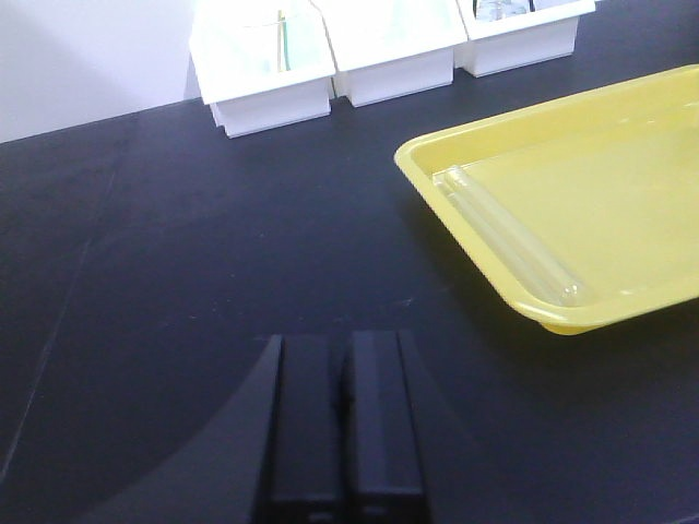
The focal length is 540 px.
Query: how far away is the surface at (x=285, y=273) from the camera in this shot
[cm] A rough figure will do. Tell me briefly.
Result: I'd say 41 cm.
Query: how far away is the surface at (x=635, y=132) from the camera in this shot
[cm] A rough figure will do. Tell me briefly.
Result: I'd say 48 cm.
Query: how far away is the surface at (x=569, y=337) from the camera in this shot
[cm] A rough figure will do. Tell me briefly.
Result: I'd say 31 cm.
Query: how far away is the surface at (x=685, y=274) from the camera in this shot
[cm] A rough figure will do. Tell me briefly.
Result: I'd say 33 cm.
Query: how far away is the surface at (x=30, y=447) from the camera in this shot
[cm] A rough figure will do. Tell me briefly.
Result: I'd say 32 cm.
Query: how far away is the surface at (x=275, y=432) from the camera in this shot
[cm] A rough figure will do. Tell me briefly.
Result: I'd say 8 cm.
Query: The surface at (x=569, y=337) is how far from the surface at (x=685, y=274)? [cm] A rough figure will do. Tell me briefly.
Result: That's roughly 9 cm.
